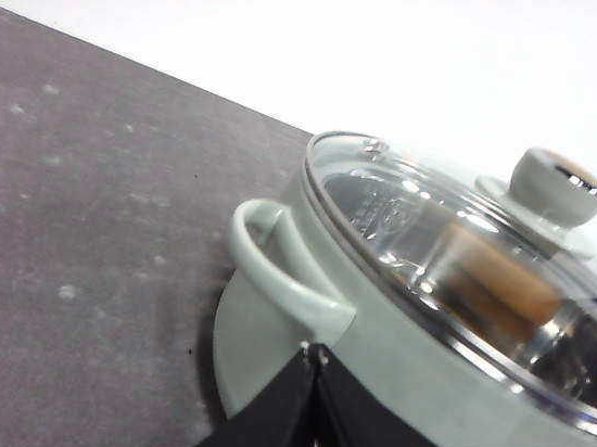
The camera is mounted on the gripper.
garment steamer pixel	not in view
